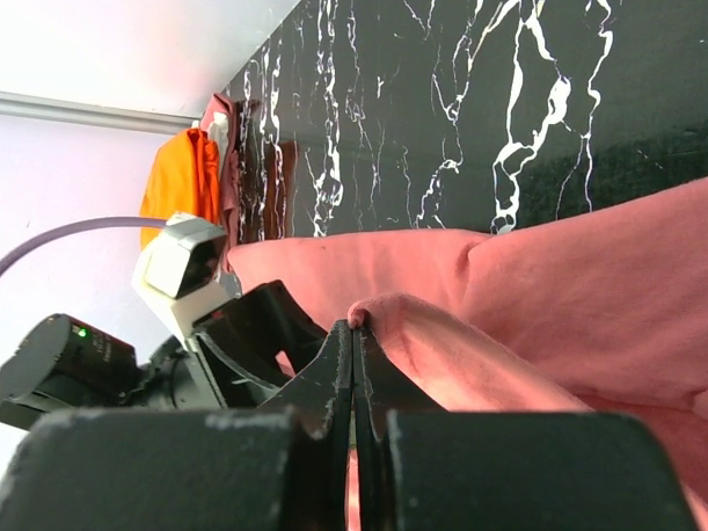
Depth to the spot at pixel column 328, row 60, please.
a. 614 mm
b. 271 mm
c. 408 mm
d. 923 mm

c

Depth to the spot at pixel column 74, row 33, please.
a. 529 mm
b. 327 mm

a

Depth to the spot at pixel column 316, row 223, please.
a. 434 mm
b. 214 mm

a

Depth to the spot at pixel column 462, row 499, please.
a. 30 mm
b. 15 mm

a

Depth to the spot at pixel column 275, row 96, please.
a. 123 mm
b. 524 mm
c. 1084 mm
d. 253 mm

b

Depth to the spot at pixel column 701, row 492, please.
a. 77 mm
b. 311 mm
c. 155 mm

c

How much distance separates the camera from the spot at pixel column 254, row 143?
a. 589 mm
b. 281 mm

a

